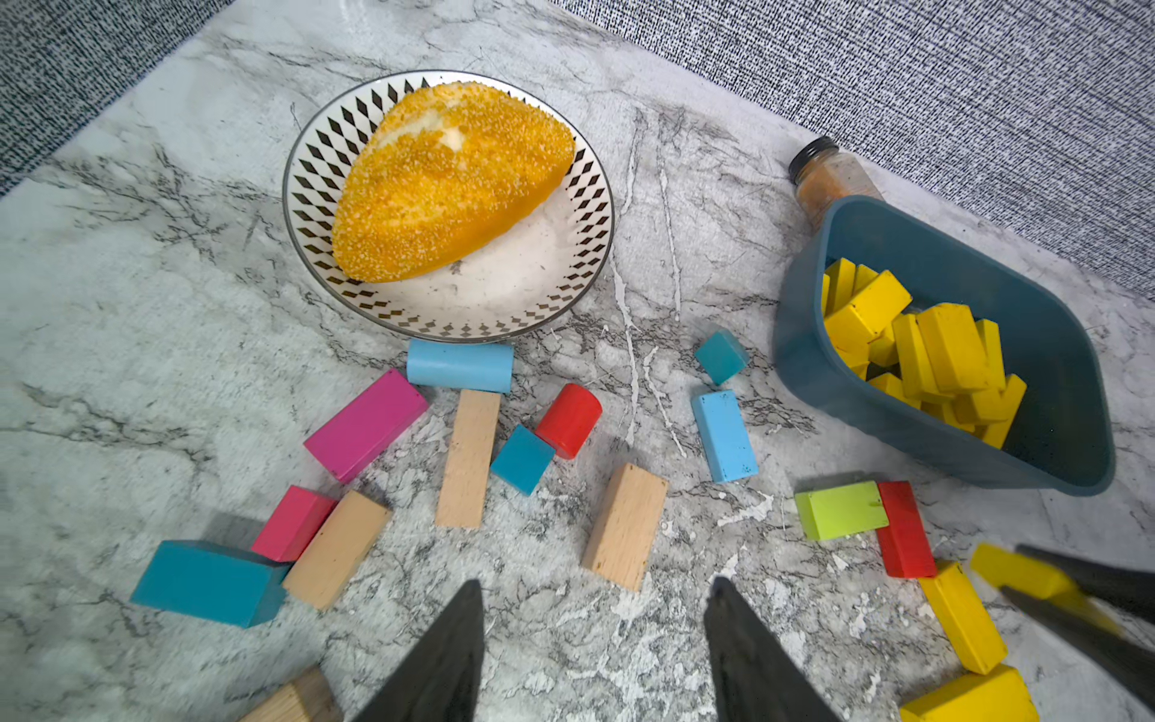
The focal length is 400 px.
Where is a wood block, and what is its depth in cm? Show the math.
Pixel: (624, 525)
Edges: (598, 515), (655, 535)
Apparent span = √((655 - 598)² + (535 - 515)²) = 60 px
Physical span ≈ 3.4 cm
Depth = focal length × physical span / apparent span = 400 × 3.4 / 60 = 22.7 cm
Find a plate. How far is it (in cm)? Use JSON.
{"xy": [580, 269], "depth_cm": 27.6}
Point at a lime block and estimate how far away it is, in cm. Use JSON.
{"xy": [840, 508], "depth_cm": 27.3}
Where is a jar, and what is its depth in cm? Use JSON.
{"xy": [832, 179], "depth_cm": 34.8}
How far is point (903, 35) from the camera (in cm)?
37.4
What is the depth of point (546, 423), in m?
0.240
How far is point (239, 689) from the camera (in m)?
0.190
